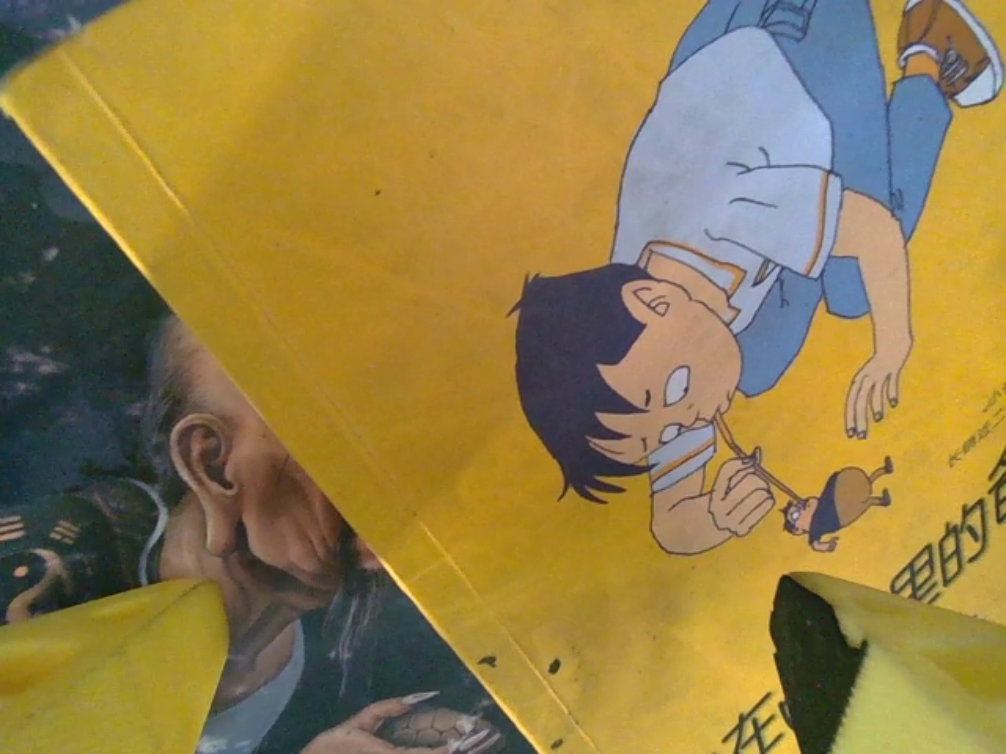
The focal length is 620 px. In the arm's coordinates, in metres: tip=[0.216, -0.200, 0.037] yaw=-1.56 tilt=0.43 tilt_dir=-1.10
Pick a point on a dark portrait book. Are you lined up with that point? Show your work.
Dark portrait book: at (236, 520)
Spot straight below the gripper: (503, 607)
Gap right in the image ≈ -0.037 m
Gap up in the image ≈ 0.015 m
Image right, in the arm's axes = (cos(yaw), sin(yaw)) = (cos(-1.56), sin(-1.56)) = (0.011, -1.000)
Image up, in the arm's axes = (-sin(yaw), cos(yaw)) = (1.000, 0.011)
Move = gap right · image right + gap up · image up = -0.037 · (0.011, -1.000) + 0.015 · (1.000, 0.011) = (0.015, 0.037) m
Target = tip + move = (0.216, -0.200) + (0.015, 0.037) = (0.231, -0.163) m
Distance to move = √(0.015² + 0.037²) = 0.040 m
Lined up (within 0.02 m)? 0.040 ≥ 0.02, so no
